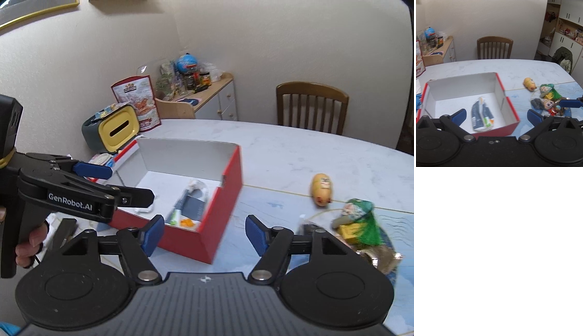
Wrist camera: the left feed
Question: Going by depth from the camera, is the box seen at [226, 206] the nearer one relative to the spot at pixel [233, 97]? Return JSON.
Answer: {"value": true}

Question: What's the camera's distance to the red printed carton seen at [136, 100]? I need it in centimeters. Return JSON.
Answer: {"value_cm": 68.2}

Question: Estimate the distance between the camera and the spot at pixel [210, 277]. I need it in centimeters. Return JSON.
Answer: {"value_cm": 5.5}

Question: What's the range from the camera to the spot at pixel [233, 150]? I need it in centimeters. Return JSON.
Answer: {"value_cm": 38.5}

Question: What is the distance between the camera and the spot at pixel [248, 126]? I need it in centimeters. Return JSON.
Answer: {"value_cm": 64.7}

